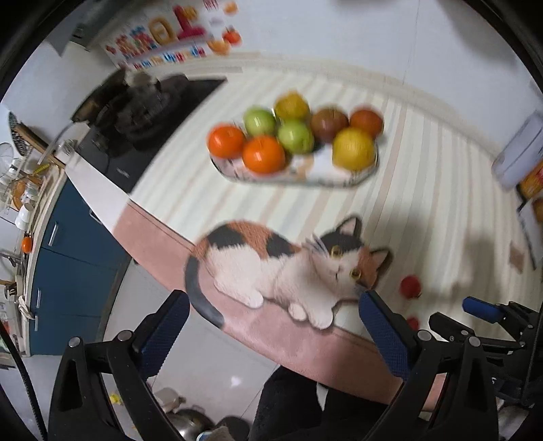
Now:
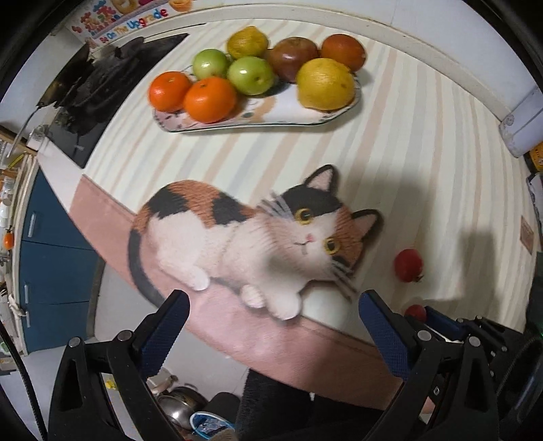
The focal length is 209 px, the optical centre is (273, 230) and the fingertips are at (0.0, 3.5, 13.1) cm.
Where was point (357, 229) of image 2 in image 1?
[374, 262]
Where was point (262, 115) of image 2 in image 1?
[305, 173]
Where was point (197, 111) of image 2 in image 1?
[255, 166]
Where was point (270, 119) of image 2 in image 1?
[312, 178]
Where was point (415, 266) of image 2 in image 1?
[416, 287]
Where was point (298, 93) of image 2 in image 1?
[332, 156]
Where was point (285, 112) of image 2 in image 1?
[322, 171]
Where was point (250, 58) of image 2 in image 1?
[296, 124]
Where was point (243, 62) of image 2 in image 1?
[291, 128]
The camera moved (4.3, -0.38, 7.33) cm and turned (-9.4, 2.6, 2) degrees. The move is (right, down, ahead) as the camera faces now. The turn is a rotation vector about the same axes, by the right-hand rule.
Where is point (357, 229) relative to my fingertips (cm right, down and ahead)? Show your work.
Match in image 1: (374, 262)
Lens distortion: small
With the camera's turn undone = (374, 262) rotated by (9.4, -2.6, -2) degrees = (362, 224)
Disparity in x = 362 - 357 = 5 px, too small to triangulate
Depth by eye ≈ 19.6 cm
Right of the camera ≈ 8.4 cm
Down from the camera ≈ -0.1 cm
Offset = (right, down, depth) - fingertips = (8.4, -0.1, 19.6) - (0.0, 3.5, 13.1) = (8.4, -3.6, 6.5) cm
Would closing now pinch that exact spot? no
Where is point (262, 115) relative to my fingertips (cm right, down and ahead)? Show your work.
Match in image 1: (305, 173)
Lens distortion: too large to triangulate
Depth by eye ≈ 21.9 cm
Right of the camera ≈ -1.3 cm
Down from the camera ≈ -13.5 cm
Offset = (right, down, depth) - fingertips = (-1.3, -13.5, 21.9) - (0.0, 3.5, 13.1) = (-1.3, -17.0, 8.8) cm
Would closing now pinch that exact spot? no
